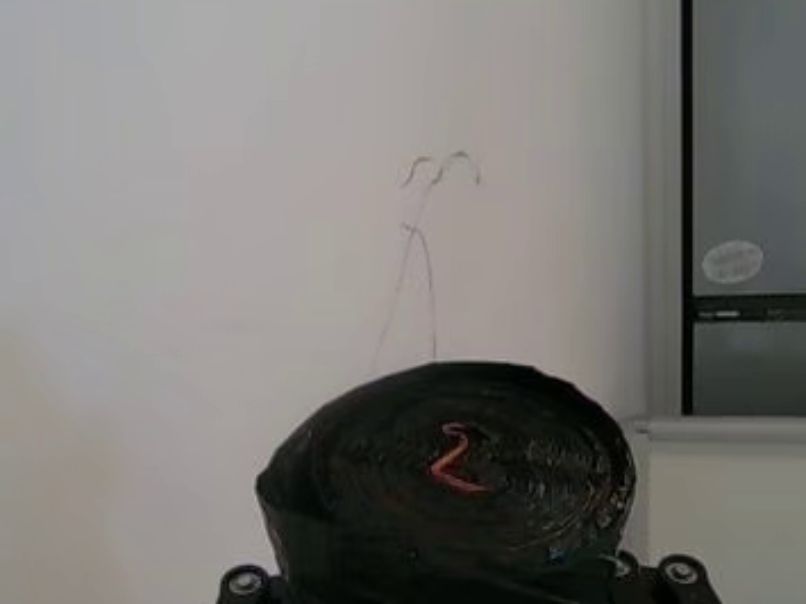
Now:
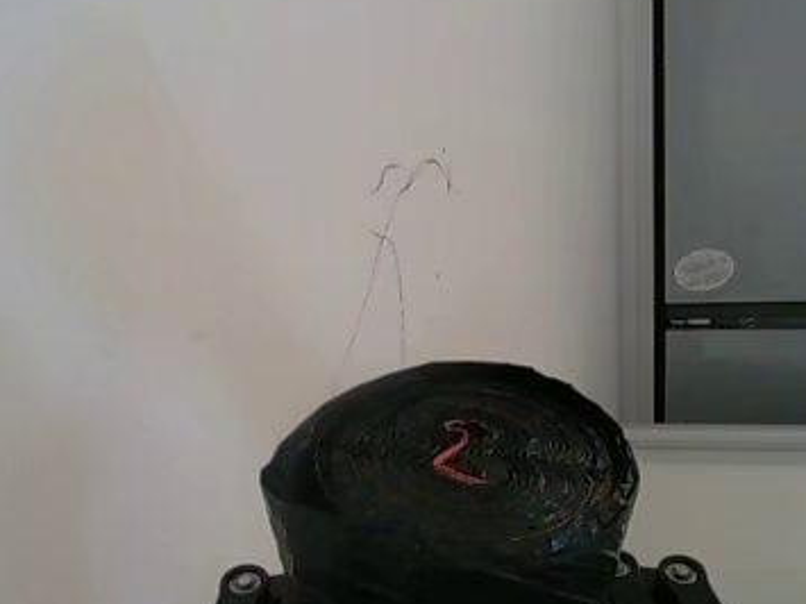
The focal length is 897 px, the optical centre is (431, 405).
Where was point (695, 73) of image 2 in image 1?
[724, 64]
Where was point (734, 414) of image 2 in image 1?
[762, 407]
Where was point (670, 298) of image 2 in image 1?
[698, 290]
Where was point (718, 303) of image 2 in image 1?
[747, 295]
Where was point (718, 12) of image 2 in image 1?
[747, 2]
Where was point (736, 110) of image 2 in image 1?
[765, 100]
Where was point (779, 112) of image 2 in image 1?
out of view
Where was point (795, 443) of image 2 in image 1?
out of view
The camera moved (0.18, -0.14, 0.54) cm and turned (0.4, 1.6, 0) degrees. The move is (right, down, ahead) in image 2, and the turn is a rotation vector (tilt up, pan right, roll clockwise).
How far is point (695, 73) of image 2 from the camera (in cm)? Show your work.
Same point in image 1: (724, 64)
Lens distortion: small
With the camera's turn undone = (724, 64) rotated by (-0.4, -1.6, 0) degrees = (696, 74)
Disparity in x = 696 − 695 = 1 px, too small to triangulate
Depth ≈ 118.0 cm
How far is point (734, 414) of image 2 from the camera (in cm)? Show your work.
Same point in image 1: (762, 407)
Lens distortion: small
With the camera's turn undone = (762, 407) rotated by (-0.4, -1.6, 0) degrees = (734, 413)
Disparity in y = 413 − 414 = -1 px, too small to triangulate
Depth ≈ 131.2 cm
